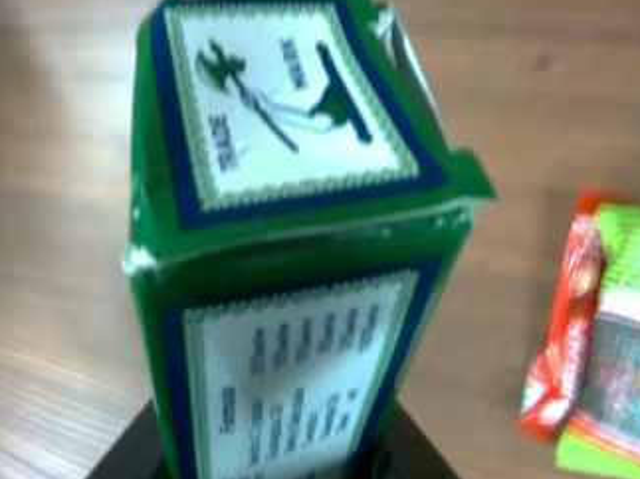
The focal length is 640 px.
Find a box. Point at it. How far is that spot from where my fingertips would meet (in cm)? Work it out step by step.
Where the fingertips would meet: pixel (275, 408), depth ~ 9.5 cm
Box: pixel (308, 192), depth ~ 5.0 cm
Ahead = object depth - fingertip depth = 5.0 - 9.5 = -4.5 cm
Right of the fingertips ~ 0.3 cm
Down from the fingertips ~ -3.3 cm
Distance = sqrt(ahead**2 + right**2 + down**2) = sqrt((-4.5)**2 + 0.3**2 + (-3.3)**2) = 5.6 cm
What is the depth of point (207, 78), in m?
0.057
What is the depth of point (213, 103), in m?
0.055
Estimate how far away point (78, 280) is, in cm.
53.2
